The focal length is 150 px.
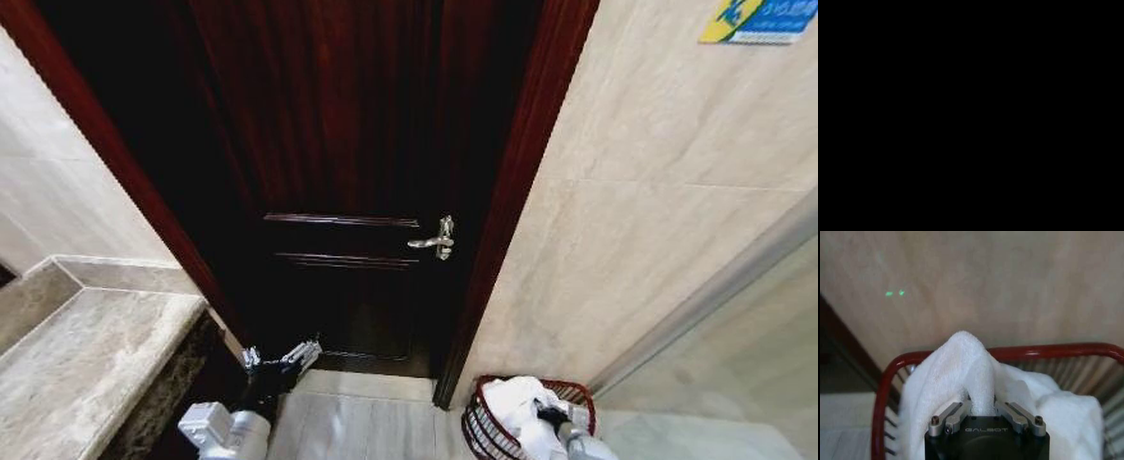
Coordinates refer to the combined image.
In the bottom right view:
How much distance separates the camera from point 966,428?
0.13 m

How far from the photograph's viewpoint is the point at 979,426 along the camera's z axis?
130 millimetres

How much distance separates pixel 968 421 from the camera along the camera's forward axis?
0.14 meters

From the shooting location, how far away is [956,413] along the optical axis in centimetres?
13.8

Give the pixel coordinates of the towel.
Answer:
(962, 369)

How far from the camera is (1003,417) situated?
14.3 cm
